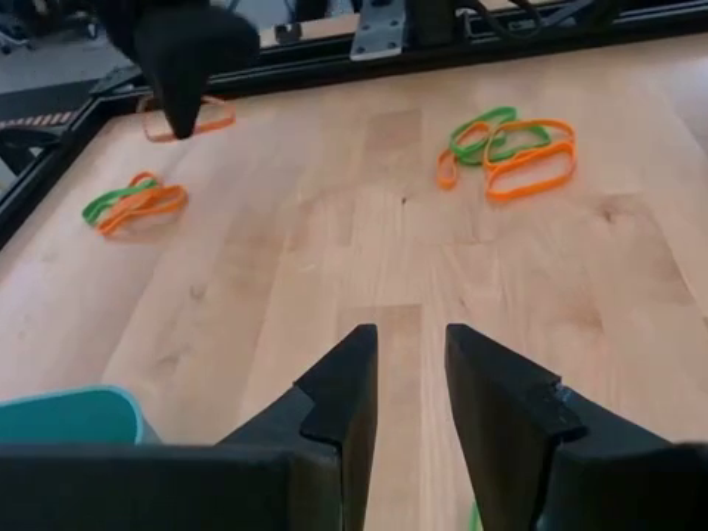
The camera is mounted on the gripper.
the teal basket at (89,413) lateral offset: 5.2 in to the left.
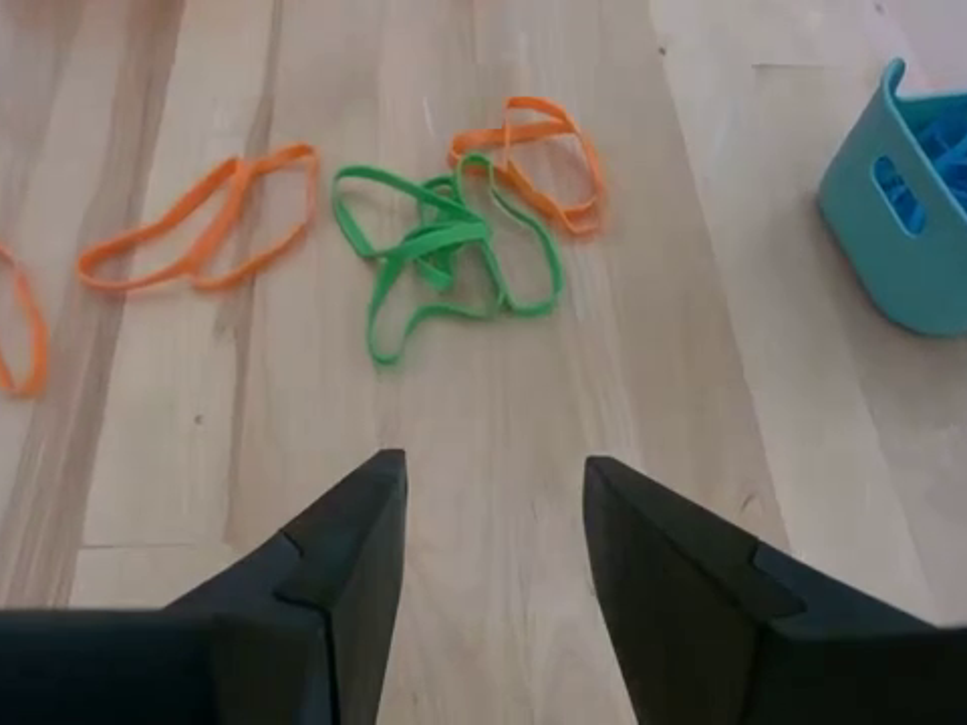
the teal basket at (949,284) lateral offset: 6.7 in to the right.
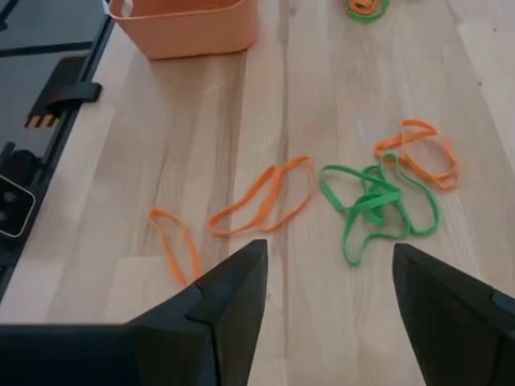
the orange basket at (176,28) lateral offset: 5.5 in to the left.
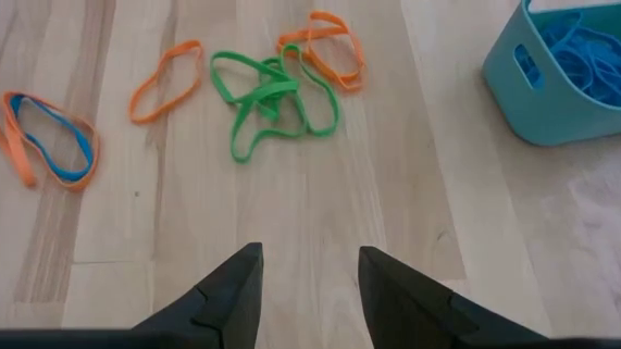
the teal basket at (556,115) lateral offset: 6.5 in to the right.
